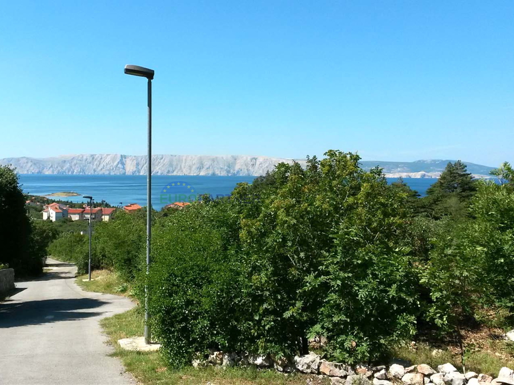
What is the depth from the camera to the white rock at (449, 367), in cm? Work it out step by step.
Opposite edges: (437, 370), (457, 369)
Real size across the line of sight ~ 31.1 cm
Size in the image = sqrt((457 - 437)**2 + (370 - 369)**2) = 20 px
Focal length ~ 490 px
Distance = focal length * real size / size in the image = 490 * 31.1 / 20 = 762.0 cm
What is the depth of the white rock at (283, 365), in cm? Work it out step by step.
Opposite edges: (273, 364), (294, 364)
Real size across the line of sight ~ 35.2 cm
Size in the image = 294 - 273 = 21 px
Distance = focal length * real size / size in the image = 490 * 35.2 / 21 = 821.3 cm
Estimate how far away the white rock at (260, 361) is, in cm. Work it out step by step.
Opposite edges: (249, 361), (271, 361)
Real size across the line of sight ~ 39.5 cm
Size in the image = 271 - 249 = 22 px
Distance = focal length * real size / size in the image = 490 * 39.5 / 22 = 879.8 cm
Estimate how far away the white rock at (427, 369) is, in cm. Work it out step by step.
Opposite edges: (416, 366), (435, 373)
Real size across the line of sight ~ 31.3 cm
Size in the image = sqrt((435 - 416)**2 + (373 - 366)**2) = 20 px
Distance = focal length * real size / size in the image = 490 * 31.3 / 20 = 766.9 cm
